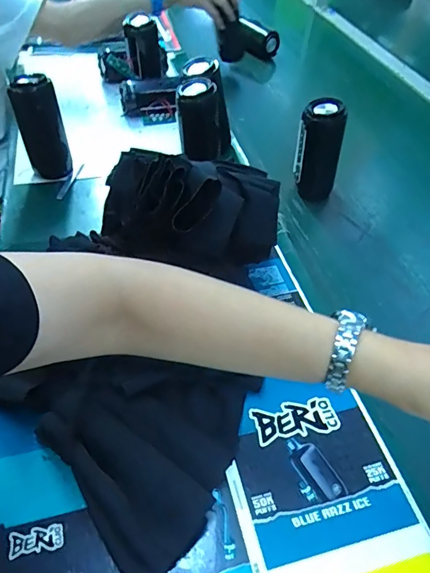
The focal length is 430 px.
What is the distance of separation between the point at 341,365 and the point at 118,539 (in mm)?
236

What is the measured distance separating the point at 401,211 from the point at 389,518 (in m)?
0.47

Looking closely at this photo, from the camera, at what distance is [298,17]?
130.1cm

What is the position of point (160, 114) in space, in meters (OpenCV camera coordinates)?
(-0.100, -0.317, 0.800)

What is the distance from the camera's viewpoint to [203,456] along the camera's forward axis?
0.39 meters

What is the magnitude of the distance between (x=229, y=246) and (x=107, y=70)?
0.61 m

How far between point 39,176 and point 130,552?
0.55m

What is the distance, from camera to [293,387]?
459 mm

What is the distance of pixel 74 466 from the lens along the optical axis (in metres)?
0.38

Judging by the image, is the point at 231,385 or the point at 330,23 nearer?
the point at 231,385

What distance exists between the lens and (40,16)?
746 millimetres

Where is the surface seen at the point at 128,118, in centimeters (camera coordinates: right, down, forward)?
(-16.0, -31.2, 80.3)

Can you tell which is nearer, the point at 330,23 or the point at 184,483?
the point at 184,483

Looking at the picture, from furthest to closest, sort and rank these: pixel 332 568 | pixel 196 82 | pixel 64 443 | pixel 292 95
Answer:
1. pixel 292 95
2. pixel 196 82
3. pixel 64 443
4. pixel 332 568

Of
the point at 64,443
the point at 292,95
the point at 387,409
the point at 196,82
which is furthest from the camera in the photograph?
the point at 292,95

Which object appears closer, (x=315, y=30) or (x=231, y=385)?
(x=231, y=385)

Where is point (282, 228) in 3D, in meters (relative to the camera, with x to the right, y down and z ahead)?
(0.098, -0.085, 0.629)

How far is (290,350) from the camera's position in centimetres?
31.0

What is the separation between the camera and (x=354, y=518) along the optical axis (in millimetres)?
376

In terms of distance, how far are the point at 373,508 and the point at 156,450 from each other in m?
0.20

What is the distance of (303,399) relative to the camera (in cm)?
45.1

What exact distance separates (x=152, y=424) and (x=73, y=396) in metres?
0.08

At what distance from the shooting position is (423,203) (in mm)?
698
